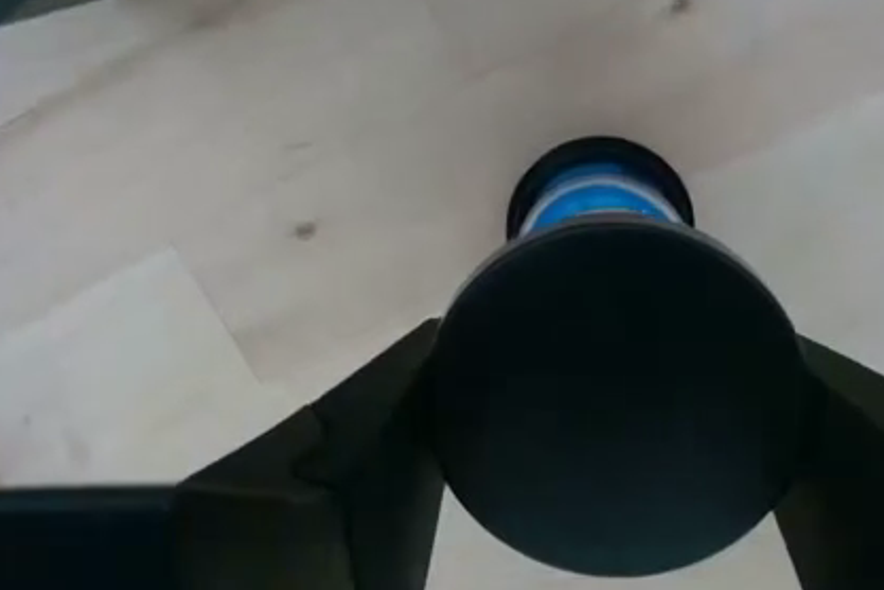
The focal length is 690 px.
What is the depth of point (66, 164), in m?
0.186
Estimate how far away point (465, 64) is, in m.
0.172
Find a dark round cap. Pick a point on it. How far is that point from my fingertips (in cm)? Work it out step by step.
Where the fingertips would meet: pixel (593, 342), depth: about 11.0 cm
Dark round cap: pixel (620, 372), depth: about 8.2 cm
Forward = object depth - fingertip depth = 8.2 - 11.0 = -2.8 cm
Right of the fingertips: about 0.1 cm
Down from the fingertips: about -0.1 cm
Total distance = sqrt(forward^2 + right^2 + down^2) = sqrt((-2.8)^2 + 0.1^2 + (-0.1)^2) = 2.8 cm
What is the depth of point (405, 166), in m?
0.180
